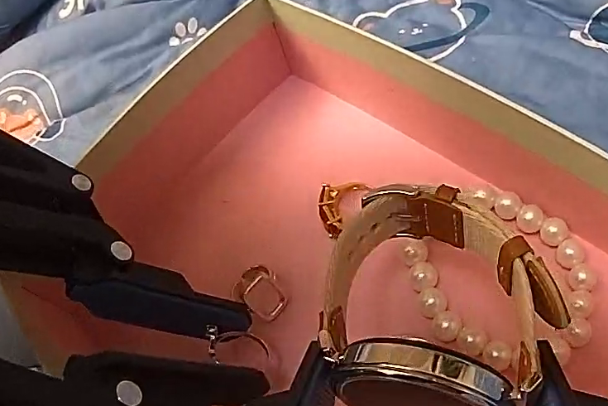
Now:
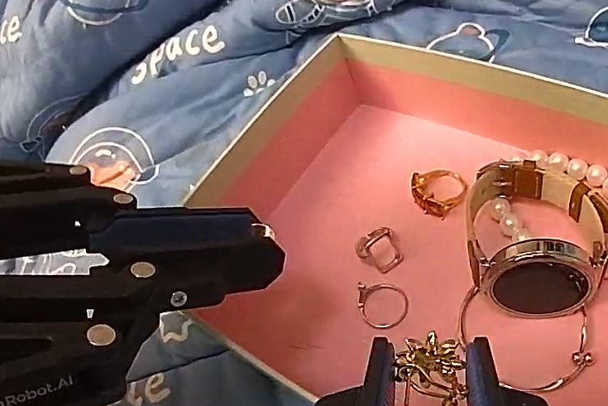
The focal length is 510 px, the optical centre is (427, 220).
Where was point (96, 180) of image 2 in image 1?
[8, 128]
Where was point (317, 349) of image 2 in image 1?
hidden
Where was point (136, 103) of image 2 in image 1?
[52, 44]
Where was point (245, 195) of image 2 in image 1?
[127, 184]
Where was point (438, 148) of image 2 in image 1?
[366, 151]
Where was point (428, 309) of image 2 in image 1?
hidden
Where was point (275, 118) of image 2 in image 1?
[168, 96]
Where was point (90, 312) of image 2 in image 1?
moved
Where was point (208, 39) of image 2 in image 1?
out of view
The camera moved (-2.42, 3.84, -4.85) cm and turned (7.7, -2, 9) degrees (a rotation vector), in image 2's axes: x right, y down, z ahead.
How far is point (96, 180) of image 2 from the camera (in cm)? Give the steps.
Same point in image 1: (8, 128)
Lens distortion: too large to triangulate
Depth by eye ≈ 26.6 cm
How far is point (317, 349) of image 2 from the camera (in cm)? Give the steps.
Same point in image 1: hidden, so can't triangulate
Depth by eye ≈ 20.0 cm
